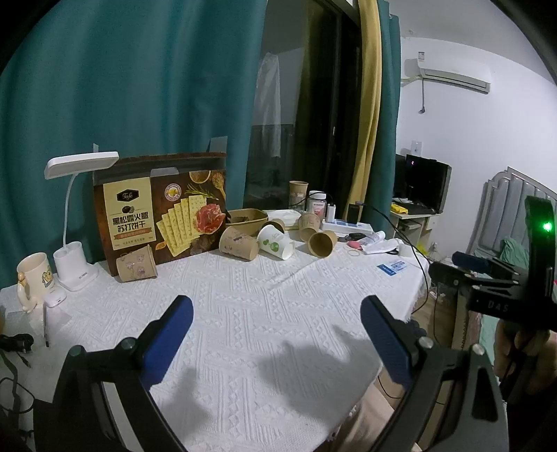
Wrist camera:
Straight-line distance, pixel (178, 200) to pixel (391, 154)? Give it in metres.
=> 1.152 m
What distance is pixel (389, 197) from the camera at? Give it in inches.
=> 45.9 in
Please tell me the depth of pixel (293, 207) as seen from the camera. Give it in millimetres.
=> 849 mm
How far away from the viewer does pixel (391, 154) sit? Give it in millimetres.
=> 1088 mm
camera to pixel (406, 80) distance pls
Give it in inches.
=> 64.3 in
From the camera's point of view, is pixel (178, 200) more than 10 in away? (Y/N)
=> Y
